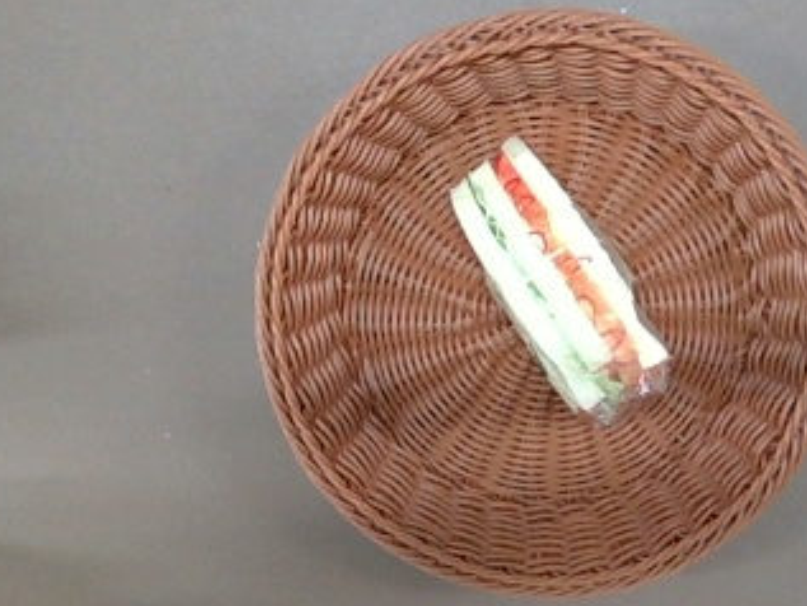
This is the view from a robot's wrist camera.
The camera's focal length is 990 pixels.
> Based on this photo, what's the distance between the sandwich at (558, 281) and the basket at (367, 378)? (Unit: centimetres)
15.1cm
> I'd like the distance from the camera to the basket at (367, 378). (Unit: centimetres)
54.6cm
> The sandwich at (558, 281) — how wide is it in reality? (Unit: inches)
2.0in
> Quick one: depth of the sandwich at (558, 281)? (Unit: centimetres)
43.9cm
